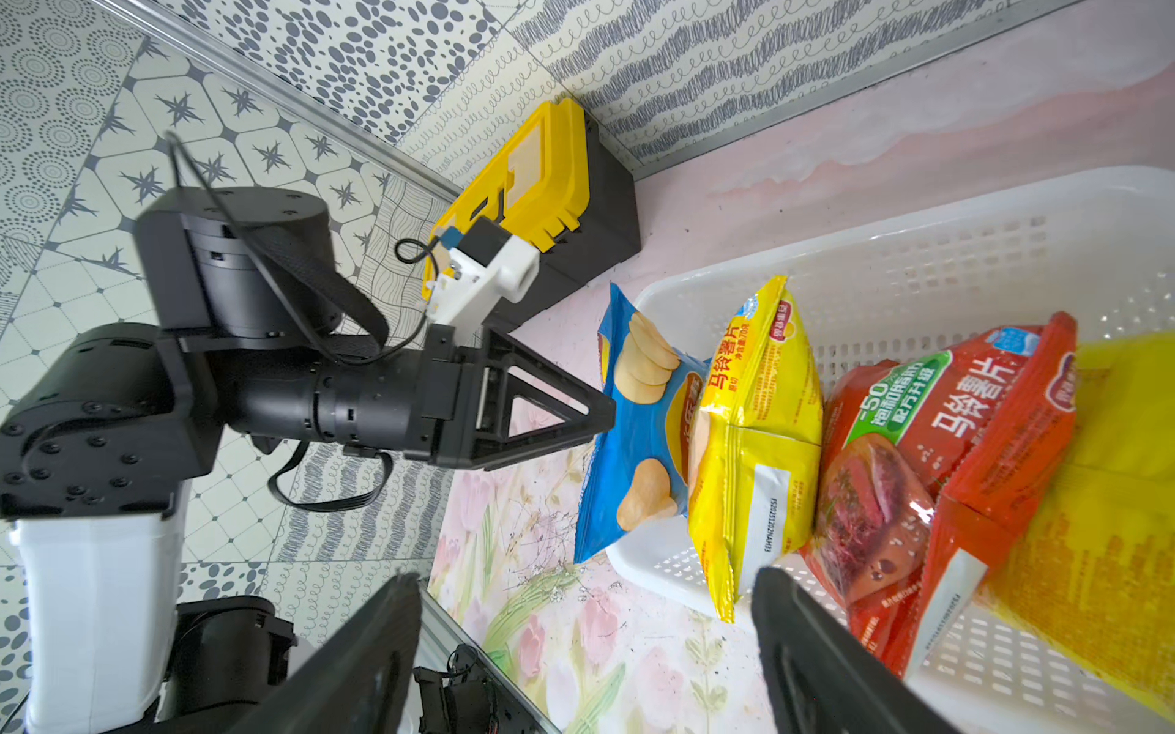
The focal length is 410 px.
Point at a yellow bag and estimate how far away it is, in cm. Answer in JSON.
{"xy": [760, 411], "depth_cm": 23.4}
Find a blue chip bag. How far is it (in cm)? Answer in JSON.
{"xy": [634, 487], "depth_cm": 25.9}
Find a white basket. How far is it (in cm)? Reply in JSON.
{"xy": [912, 281], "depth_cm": 30.7}
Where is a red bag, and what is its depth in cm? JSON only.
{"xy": [948, 432], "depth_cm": 17.8}
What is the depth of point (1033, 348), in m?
0.170
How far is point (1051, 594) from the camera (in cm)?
16.8
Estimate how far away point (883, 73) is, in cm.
42.4
